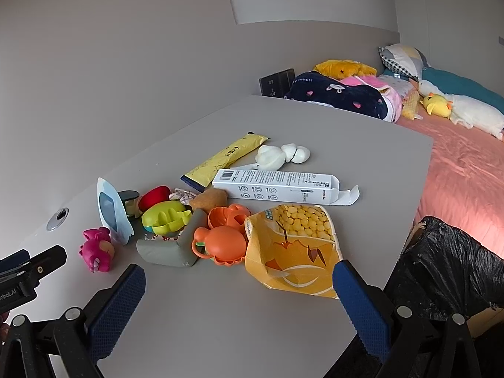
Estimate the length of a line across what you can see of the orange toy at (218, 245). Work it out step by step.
Actual size ≈ 3.5 cm
Opposite edges: (217, 264), (221, 226)
Apparent size = √((221 − 217)² + (264 − 226)²) = 38 px
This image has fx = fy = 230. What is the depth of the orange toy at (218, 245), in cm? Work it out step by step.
Distance = focal length × actual size / apparent size = 230 × 3.5 / 38 = 21.2 cm
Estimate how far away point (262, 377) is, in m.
0.13
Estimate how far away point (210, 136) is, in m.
0.44
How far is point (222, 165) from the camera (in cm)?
31.6
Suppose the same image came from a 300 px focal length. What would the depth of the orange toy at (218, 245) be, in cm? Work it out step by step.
Distance = focal length × actual size / apparent size = 300 × 3.5 / 38 = 27.6 cm
